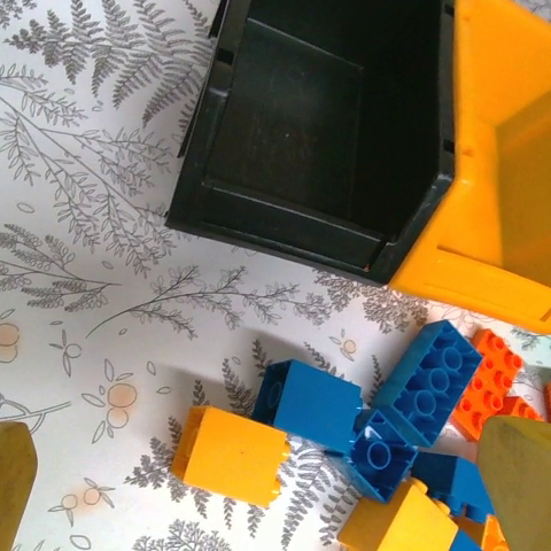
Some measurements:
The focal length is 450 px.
In the frame, the black bin at (x=318, y=146) relative to the yellow-orange lego at (x=229, y=454) is on the right.
The horizontal direction the yellow-orange lego at (x=229, y=454) must move in the image to reach the yellow-orange bin at (x=512, y=249) is right.
In the image, the sideways direction away from the blue lego at (x=418, y=398) for the gripper is left.
the depth move for the yellow-orange lego at (x=229, y=454) to reach the black bin at (x=318, y=146), relative to the camera, is farther
Vertical direction of the black bin at (x=318, y=146) from the yellow-orange lego at (x=229, y=454) in the frame: up
toward the yellow-orange lego at (x=229, y=454), the camera-relative depth direction for the yellow-orange bin at (x=512, y=249): closer
the on-screen vertical direction for getting the yellow-orange lego at (x=229, y=454) to the yellow-orange bin at (x=512, y=249) is up
